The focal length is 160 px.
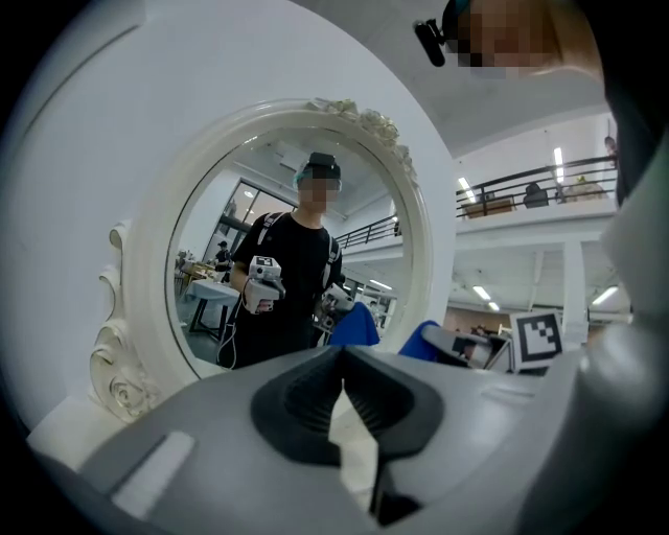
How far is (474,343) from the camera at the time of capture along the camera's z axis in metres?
0.143

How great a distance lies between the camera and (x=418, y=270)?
0.389m

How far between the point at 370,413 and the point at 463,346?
0.498ft

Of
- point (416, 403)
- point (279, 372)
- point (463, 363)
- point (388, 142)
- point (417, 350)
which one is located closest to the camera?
point (416, 403)

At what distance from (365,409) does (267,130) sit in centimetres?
38.0

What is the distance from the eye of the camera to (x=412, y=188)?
1.141 feet

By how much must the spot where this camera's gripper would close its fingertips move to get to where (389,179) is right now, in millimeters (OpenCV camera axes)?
(117, -276, 248)

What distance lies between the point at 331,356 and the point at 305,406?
0.035 metres

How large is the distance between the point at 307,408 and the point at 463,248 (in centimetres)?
306.0

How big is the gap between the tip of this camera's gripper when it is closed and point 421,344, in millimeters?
166

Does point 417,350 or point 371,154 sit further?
point 371,154

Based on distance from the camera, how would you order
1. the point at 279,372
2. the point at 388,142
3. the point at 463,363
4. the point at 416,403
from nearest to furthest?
the point at 416,403 < the point at 279,372 < the point at 463,363 < the point at 388,142

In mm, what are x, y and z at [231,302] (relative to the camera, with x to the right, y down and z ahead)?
(-1487, 483, 1915)

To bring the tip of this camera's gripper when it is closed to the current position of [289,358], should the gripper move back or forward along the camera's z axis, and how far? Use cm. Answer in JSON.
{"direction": "back", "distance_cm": 2.5}

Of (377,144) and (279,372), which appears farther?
(377,144)

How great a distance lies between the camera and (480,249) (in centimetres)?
202.2

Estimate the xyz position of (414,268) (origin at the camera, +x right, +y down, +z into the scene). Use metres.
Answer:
(0.195, 0.001, 0.390)

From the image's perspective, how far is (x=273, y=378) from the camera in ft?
0.198

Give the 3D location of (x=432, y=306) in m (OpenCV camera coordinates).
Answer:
(0.297, 0.126, 0.459)

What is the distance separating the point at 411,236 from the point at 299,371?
1.335 feet

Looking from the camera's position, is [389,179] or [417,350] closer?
[417,350]

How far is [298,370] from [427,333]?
8.13 inches

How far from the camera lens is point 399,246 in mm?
3437

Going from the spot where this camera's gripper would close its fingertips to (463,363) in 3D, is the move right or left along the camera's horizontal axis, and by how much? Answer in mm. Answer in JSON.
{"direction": "right", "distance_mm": 141}

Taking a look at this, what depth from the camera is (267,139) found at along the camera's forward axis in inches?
8.90

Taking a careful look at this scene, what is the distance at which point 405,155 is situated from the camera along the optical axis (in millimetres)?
318

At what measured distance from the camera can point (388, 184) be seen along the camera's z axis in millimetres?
368
